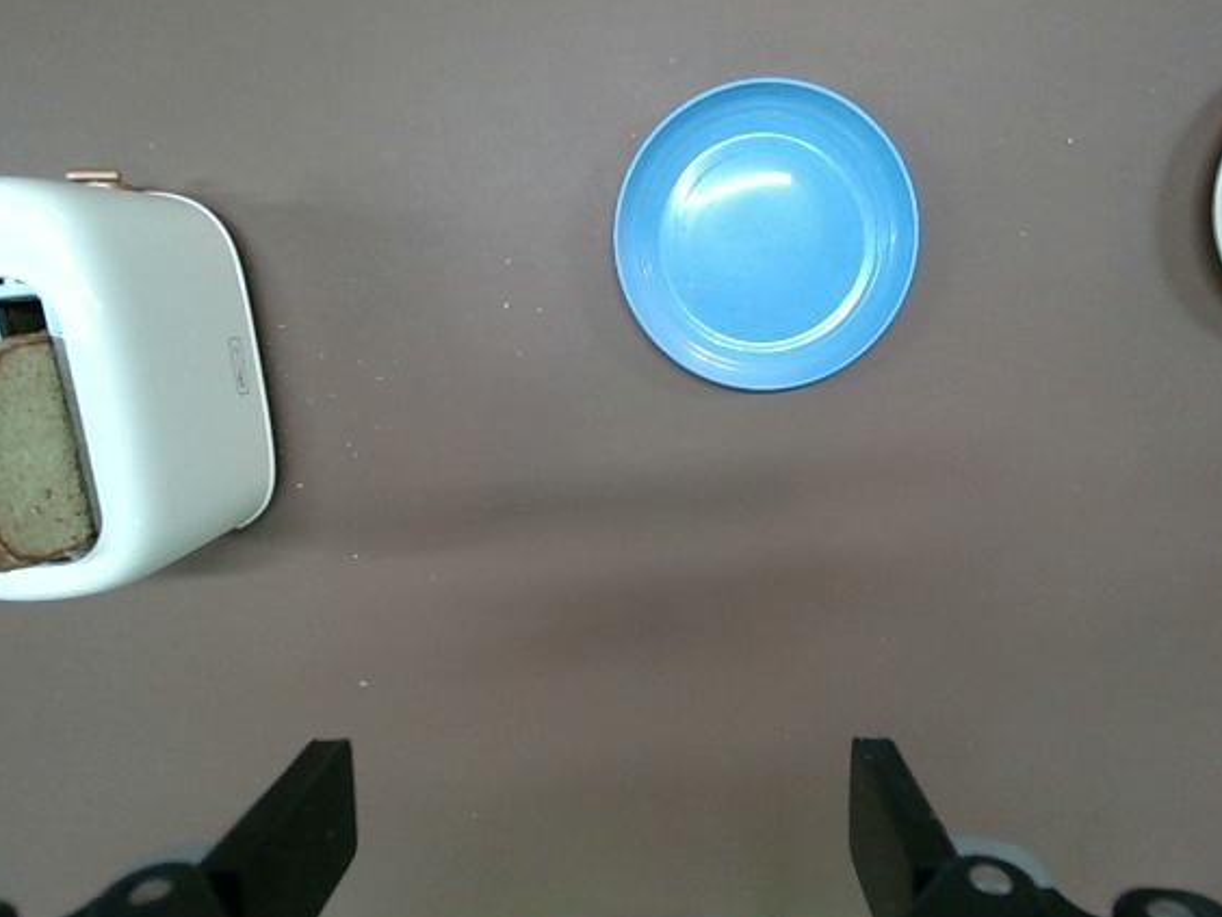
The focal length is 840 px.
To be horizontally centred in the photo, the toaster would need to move right.
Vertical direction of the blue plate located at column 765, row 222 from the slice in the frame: up
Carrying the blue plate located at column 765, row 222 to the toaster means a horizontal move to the left in the frame.
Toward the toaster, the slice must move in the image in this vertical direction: up.
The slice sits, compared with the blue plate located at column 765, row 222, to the left in the photo.
